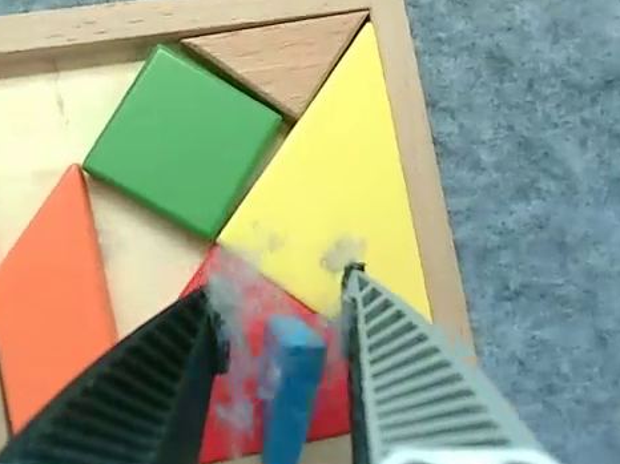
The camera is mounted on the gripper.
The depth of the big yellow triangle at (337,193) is 146mm.
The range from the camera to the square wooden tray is 151mm.
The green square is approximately 36mm in width.
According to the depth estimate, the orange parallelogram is 136mm from the camera.
